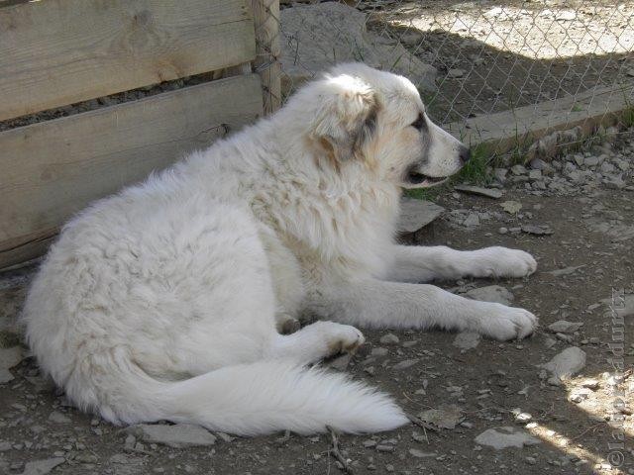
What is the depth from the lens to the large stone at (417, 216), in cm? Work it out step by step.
Opposite edges: (400, 211), (444, 211)
Real size parallel to the image plane ≈ 25.5 cm
Size in the image = 444 - 400 = 44 px
Focal length ≈ 850 px
Depth = focal length * real size / size in the image = 850 * 25.5 / 44 = 492.6 cm
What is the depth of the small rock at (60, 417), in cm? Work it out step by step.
Opposite edges: (49, 415), (71, 421)
Real size parallel to the image plane ≈ 9.1 cm
Size in the image = sqrt((71 - 49)^2 + (421 - 415)^2) = 23 px
Depth = focal length * real size / size in the image = 850 * 9.1 / 23 = 336.3 cm
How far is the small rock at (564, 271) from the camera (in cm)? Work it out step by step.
Opposite edges: (548, 274), (586, 265)
Real size parallel to the image plane ≈ 19.8 cm
Size in the image = sqrt((586 - 548)^2 + (274 - 265)^2) = 39 px
Depth = focal length * real size / size in the image = 850 * 19.8 / 39 = 431.5 cm
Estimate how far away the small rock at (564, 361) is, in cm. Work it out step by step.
Opposite edges: (548, 377), (584, 351)
Real size parallel to the image plane ≈ 18.7 cm
Size in the image = sqrt((584 - 548)^2 + (377 - 351)^2) = 44 px
Depth = focal length * real size / size in the image = 850 * 18.7 / 44 = 361.2 cm
